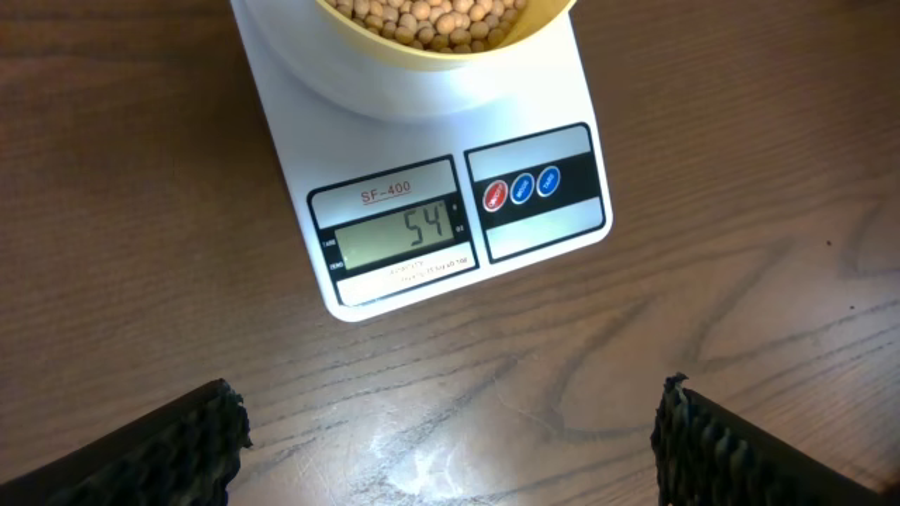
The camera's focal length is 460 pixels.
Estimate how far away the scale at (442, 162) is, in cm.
21.9
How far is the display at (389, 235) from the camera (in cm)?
20.7
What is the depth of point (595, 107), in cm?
25.4
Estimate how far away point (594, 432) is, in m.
0.26
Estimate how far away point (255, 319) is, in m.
0.21
